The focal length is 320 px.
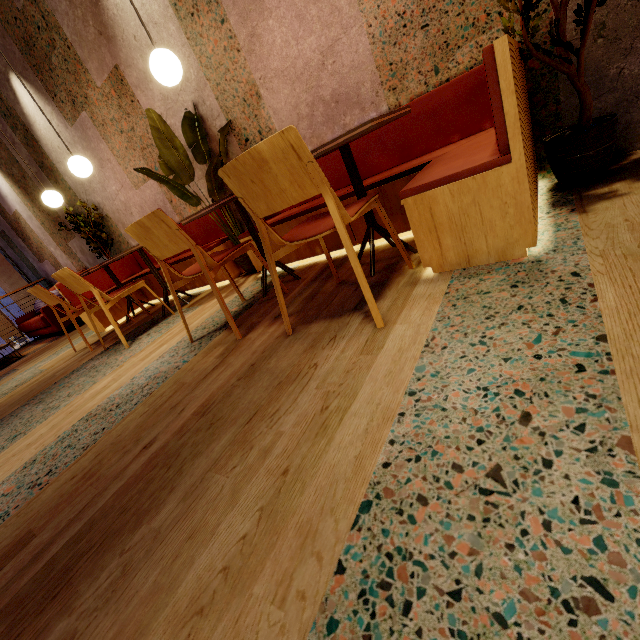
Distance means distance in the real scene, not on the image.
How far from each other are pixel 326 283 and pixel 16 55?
5100mm

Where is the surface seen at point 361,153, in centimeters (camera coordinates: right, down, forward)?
(33, -133, 256)

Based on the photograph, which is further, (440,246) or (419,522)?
(440,246)

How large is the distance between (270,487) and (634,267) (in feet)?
4.42

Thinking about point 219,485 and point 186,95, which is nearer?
point 219,485

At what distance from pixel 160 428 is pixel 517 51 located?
2.39 meters

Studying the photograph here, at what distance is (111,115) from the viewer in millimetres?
3740

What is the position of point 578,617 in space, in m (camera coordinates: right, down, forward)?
(0.38, 0.43, 0.47)

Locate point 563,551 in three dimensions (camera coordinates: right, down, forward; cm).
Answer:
(41, 39, 53)

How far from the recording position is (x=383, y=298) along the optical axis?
1.64m

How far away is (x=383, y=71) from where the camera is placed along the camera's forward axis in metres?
2.28

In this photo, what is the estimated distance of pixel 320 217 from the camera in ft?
5.61

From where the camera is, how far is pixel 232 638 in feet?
2.06

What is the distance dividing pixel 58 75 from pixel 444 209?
4945 millimetres

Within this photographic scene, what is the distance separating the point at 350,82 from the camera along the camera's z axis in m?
2.41

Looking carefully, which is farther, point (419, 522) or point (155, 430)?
point (155, 430)

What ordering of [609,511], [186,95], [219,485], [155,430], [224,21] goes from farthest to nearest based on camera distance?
1. [186,95]
2. [224,21]
3. [155,430]
4. [219,485]
5. [609,511]

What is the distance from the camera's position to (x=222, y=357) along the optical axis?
1.86 m

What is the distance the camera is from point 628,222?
50.9 inches

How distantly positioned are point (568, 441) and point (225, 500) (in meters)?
0.89

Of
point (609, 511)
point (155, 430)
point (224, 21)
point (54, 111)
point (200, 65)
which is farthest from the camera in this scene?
point (54, 111)

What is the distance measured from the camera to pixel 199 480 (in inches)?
41.5

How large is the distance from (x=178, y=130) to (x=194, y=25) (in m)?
0.95
